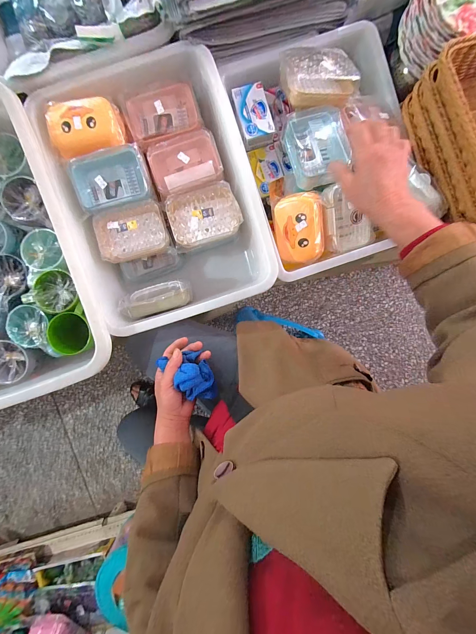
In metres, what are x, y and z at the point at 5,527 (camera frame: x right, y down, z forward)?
(-1.037, 0.940, 1.150)

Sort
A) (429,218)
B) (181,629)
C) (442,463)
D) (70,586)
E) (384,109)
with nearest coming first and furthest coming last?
(442,463) < (181,629) < (429,218) < (384,109) < (70,586)

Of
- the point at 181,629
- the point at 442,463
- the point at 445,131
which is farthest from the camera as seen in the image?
the point at 445,131

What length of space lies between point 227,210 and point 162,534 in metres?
0.523

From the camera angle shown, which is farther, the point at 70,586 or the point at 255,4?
the point at 70,586

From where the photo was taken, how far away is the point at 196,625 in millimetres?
174

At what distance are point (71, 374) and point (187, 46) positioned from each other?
0.618m

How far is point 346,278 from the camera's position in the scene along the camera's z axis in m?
1.071

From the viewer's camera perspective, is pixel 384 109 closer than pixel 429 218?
No

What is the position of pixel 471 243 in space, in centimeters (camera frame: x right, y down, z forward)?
(27.4, -8.6, 30.3)

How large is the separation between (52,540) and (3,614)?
0.204 meters

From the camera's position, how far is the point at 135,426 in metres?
0.662

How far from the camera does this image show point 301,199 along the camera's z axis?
1.525 ft

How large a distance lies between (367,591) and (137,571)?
32.9 cm

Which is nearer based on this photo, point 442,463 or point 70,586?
point 442,463

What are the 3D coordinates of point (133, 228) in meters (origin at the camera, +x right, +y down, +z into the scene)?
(-0.198, -0.169, 0.488)

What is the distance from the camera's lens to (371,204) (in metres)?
0.360

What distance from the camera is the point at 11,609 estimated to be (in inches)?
35.51

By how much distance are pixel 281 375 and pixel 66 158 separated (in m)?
0.566

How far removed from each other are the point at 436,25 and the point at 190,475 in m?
0.837

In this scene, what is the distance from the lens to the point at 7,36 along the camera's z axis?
0.528 m

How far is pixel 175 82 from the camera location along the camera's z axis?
0.507 meters

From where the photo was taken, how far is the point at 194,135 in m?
0.518
